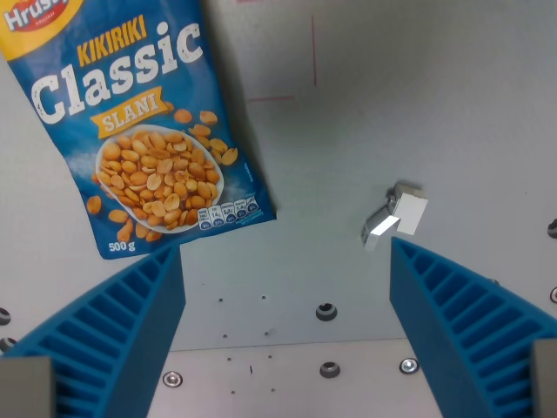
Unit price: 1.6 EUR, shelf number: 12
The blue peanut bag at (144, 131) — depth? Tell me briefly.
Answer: Somewhere near 431 millimetres.
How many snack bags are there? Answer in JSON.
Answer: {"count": 1}
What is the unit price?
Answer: The unit price is 1.6 EUR.
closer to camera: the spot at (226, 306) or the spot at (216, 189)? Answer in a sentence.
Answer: I'd say the spot at (216, 189).
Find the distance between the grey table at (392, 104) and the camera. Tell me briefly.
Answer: 477 millimetres, roughly.
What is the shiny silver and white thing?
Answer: It is a small metallic object with a shiny silver part and a white flat face.
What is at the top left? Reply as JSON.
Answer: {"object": "bag of peanuts"}
